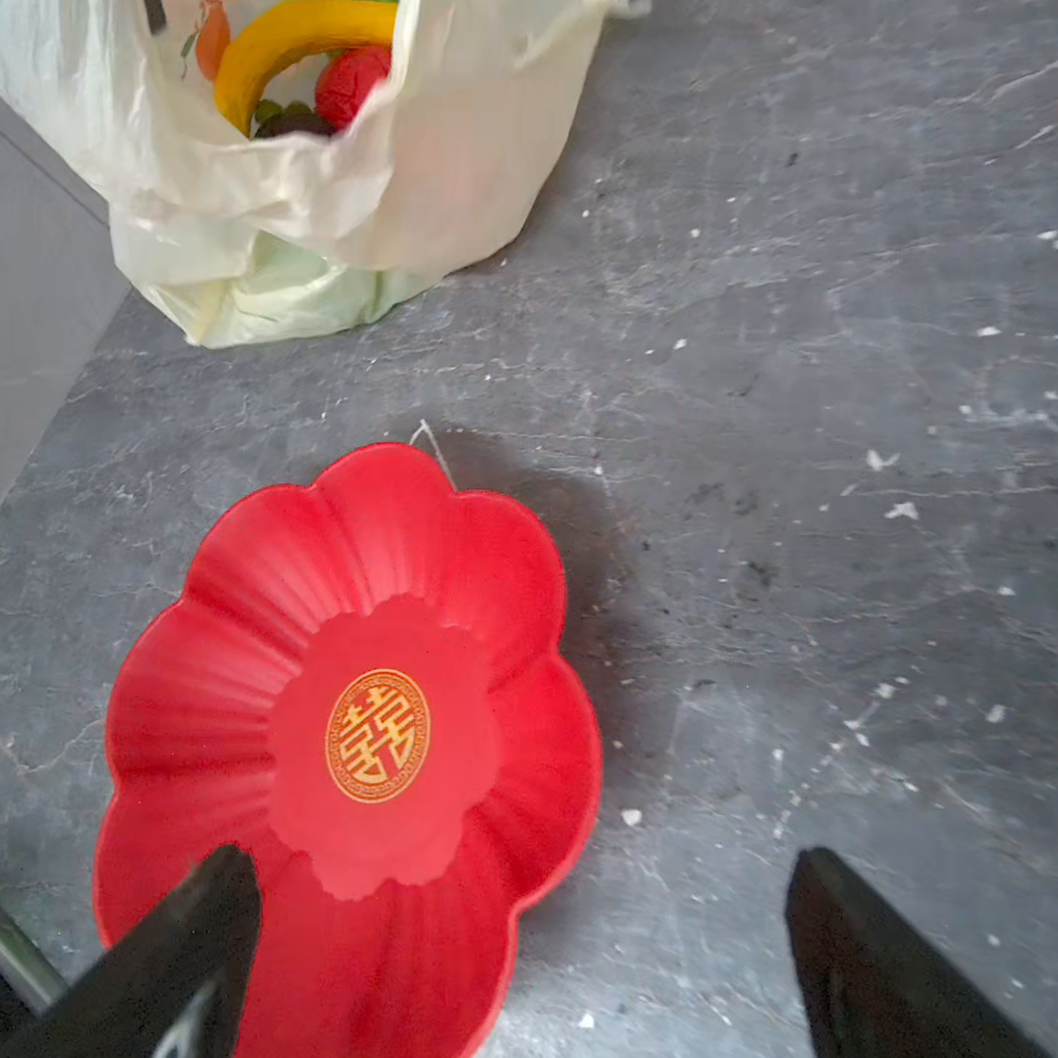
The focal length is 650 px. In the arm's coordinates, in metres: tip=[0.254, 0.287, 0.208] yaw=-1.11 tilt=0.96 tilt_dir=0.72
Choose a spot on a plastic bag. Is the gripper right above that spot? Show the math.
Plastic bag: pixel (441, 175)
Going straight down, the gripper lands at: (690, 844)
Error right in the picture ≈ -0.082 m
Error up in the picture ≈ 0.296 m
Picture right, in the arm's axes = (cos(yaw), sin(yaw)) = (cos(-1.11), sin(-1.11)) = (0.445, -0.896)
Picture up, in the arm's axes = (-sin(yaw), cos(yaw)) = (0.896, 0.445)
Move = error right × picture right + error up × picture up = -0.082 × (0.445, -0.896) + 0.296 × (0.896, 0.445) = (0.229, 0.205) m
New position = tip + move = (0.254, 0.287) + (0.229, 0.205) = (0.483, 0.492) m
Distance to move = √(0.229² + 0.205²) = 0.307 m
Lined up (within 0.02 m)? 0.307 ≥ 0.02, so no
